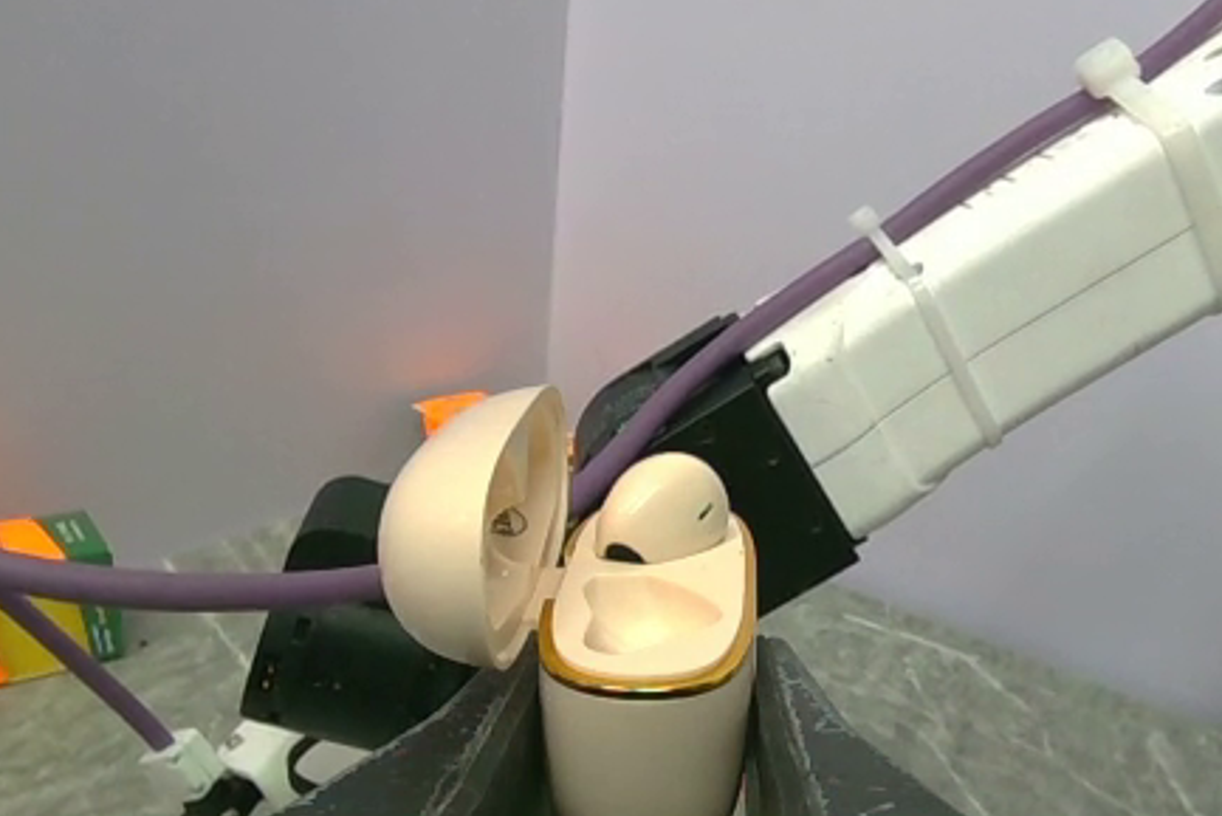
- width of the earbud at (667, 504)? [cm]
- I'd estimate 1.6cm.
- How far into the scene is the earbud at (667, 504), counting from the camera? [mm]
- Close to 132mm.
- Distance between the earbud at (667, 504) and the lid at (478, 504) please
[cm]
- Around 2.9cm, point to point.
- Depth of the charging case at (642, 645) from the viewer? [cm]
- Close to 11.6cm.
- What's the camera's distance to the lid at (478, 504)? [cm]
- 10.9cm from the camera.
